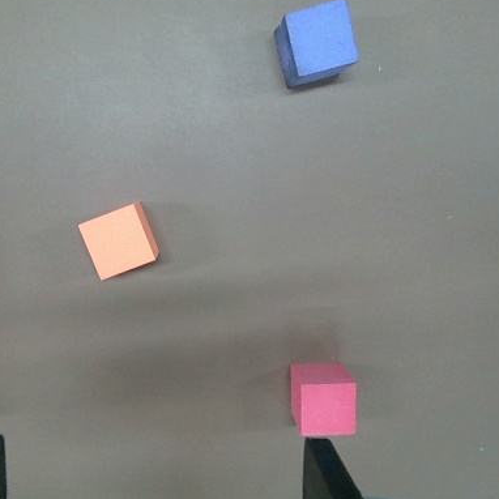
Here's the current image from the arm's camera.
Operator: What's the horizontal offset of the blue block from the tool tip in this view?
1) left: 0.130m
2) right: 0.130m
Robot: 2)
Operator: Along the tool's pointing axis, how far past the tip is the blue block?
1) 0.080m
2) 0.040m
3) 0.163m
4) 0.329m
Robot: 4)
Operator: quick one: wrist camera frame, up or down for the fingers to point at the blue block
1) down
2) up
Robot: 2)
